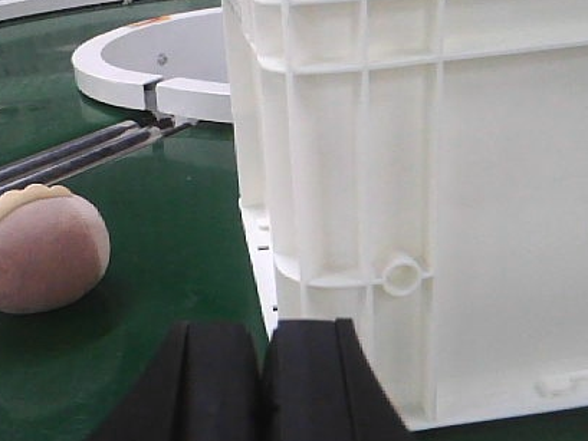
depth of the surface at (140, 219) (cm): 55.9
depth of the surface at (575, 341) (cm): 31.6
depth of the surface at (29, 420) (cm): 34.8
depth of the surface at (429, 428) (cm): 31.1
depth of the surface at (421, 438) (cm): 31.4
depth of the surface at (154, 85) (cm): 79.8
